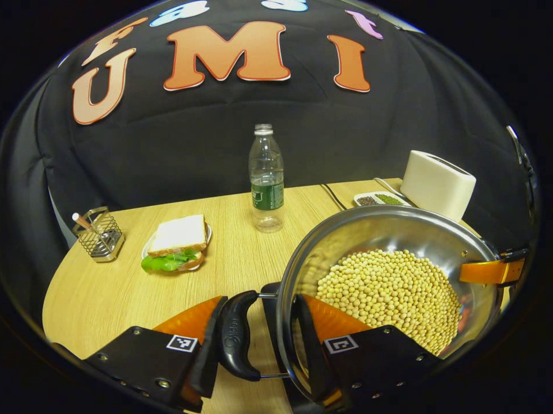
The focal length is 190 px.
1. How far are the black cloth wall near (x=180, y=149) and the point at (x=386, y=234) from each other?
Estimated: 547 mm.
2. How far are the point at (x=333, y=148) and the point at (x=127, y=294) from each other?
Estimated: 677 mm.
3. How far are the point at (x=416, y=192) and the point at (x=307, y=101) from each other?
Estimated: 397 mm.
